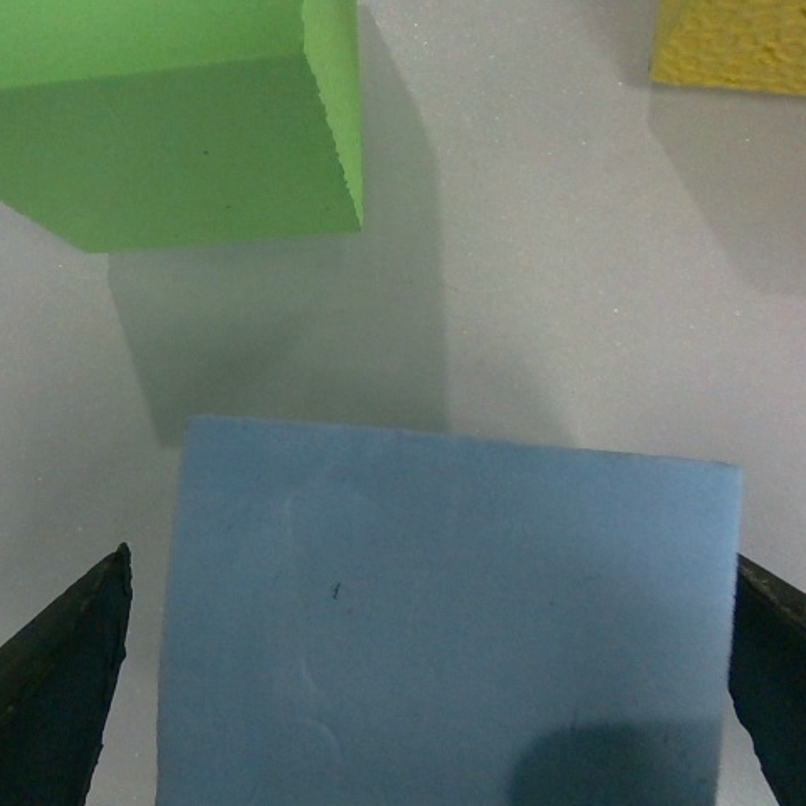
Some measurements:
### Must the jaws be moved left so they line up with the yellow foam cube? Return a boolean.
False

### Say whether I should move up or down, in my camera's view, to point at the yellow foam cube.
Judging by the wrist camera, the tool tip reaches alignment with the yellow foam cube by moving up.

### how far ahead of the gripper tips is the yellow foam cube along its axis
Ignoring sideways offset, the yellow foam cube is ahead of the fingertips along the tool axis by 6.1 cm.

